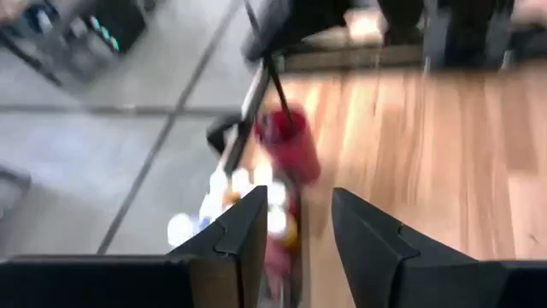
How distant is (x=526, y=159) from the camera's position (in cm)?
36.1

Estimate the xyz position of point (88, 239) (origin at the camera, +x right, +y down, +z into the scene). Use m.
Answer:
(-1.192, 0.531, 1.748)

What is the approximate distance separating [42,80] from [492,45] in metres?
4.396

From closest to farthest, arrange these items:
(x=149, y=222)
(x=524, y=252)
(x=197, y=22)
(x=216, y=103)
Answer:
1. (x=524, y=252)
2. (x=149, y=222)
3. (x=216, y=103)
4. (x=197, y=22)

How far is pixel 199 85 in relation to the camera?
2213 millimetres

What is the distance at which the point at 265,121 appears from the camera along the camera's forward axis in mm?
393

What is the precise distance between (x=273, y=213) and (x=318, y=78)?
0.347 metres

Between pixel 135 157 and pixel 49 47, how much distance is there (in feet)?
5.406

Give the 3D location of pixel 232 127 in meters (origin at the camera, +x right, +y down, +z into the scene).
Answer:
(-0.083, -0.057, 0.547)

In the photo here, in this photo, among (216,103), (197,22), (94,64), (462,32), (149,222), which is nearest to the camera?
(462,32)

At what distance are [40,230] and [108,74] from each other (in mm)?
1674

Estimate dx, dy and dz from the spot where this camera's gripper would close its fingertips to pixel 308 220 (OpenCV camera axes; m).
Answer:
(0.040, 0.078, 0.313)

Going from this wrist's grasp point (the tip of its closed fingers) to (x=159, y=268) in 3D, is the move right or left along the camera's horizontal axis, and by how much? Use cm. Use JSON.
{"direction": "left", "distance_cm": 2.5}

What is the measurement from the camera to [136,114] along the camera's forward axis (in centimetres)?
231.2

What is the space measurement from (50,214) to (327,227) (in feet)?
7.806

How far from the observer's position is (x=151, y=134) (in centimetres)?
209.3

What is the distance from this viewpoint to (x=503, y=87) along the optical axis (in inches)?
16.66

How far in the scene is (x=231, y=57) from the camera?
2.266 metres

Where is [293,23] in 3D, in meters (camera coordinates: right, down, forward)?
(0.014, -0.100, 0.208)

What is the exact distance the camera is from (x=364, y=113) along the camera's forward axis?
0.489 meters

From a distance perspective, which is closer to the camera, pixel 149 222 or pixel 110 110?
pixel 149 222

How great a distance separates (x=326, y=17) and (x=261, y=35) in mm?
51

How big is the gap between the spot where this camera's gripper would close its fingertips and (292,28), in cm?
15.4

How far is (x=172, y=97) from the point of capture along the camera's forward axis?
2.256 metres

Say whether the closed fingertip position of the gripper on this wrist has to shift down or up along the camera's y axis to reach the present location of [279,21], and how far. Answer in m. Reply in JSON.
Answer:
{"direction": "up", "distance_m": 0.119}

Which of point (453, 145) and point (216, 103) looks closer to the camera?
point (453, 145)

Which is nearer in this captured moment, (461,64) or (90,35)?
(461,64)
